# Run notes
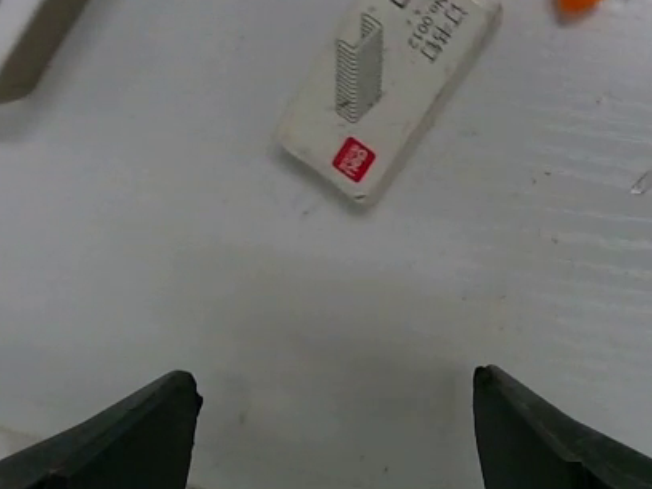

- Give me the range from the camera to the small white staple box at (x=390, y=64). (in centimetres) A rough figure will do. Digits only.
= 15
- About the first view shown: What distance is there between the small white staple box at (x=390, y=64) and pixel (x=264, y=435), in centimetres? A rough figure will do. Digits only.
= 11
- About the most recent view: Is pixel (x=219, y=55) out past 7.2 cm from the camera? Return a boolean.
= True
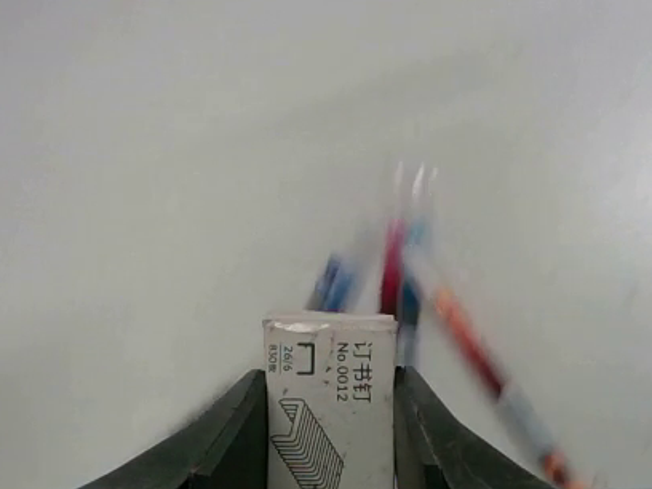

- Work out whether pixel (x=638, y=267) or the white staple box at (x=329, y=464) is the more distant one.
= pixel (x=638, y=267)
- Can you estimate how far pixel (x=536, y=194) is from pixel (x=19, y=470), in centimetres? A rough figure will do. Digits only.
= 39
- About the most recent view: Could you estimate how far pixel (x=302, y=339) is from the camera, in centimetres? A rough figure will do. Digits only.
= 13
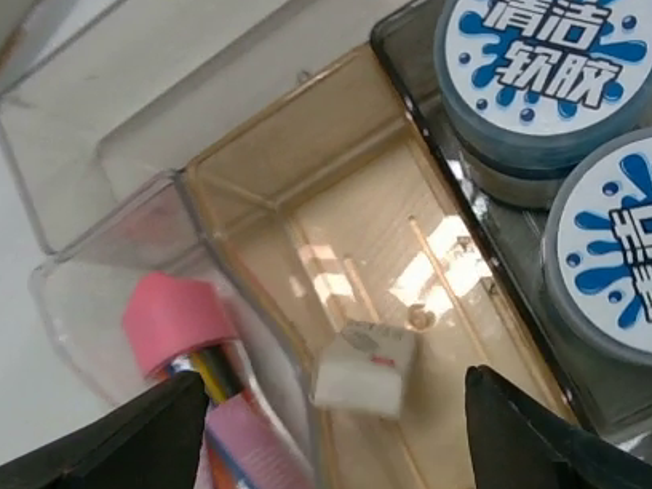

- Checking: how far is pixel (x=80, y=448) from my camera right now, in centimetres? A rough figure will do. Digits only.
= 9
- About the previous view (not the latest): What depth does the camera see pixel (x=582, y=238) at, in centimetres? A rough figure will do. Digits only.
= 28
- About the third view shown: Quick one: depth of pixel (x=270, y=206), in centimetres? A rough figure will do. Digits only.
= 28
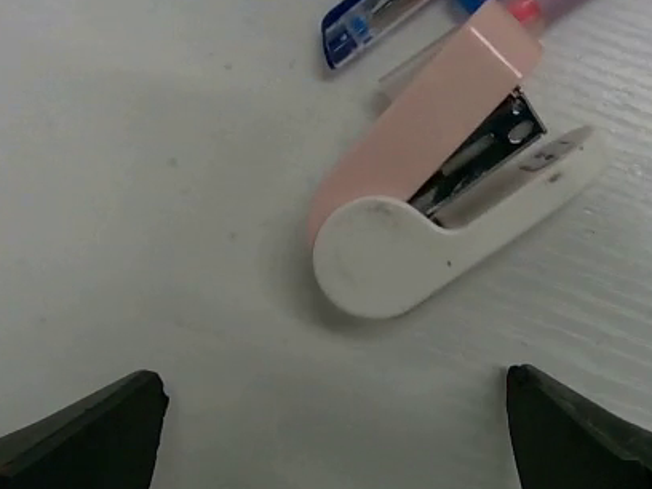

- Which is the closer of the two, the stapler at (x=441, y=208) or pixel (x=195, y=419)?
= stapler at (x=441, y=208)
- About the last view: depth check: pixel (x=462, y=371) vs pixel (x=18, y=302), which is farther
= pixel (x=18, y=302)
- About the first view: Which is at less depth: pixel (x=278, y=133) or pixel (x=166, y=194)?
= pixel (x=278, y=133)
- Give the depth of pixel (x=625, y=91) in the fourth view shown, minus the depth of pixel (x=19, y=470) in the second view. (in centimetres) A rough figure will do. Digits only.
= -29
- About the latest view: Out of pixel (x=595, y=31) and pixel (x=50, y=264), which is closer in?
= pixel (x=595, y=31)
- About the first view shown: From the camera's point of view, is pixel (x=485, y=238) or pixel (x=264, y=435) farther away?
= pixel (x=264, y=435)
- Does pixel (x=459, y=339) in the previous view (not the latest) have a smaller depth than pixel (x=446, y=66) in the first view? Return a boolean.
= False
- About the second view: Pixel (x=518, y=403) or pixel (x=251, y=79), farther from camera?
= pixel (x=251, y=79)
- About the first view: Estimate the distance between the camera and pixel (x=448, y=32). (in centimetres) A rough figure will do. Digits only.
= 14
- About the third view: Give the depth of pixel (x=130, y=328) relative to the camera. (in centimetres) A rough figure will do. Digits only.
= 26
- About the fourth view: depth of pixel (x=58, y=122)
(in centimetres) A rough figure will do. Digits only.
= 18
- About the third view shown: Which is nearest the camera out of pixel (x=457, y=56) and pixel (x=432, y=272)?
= pixel (x=457, y=56)
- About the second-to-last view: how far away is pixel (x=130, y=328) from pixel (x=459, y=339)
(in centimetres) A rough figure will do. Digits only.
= 13
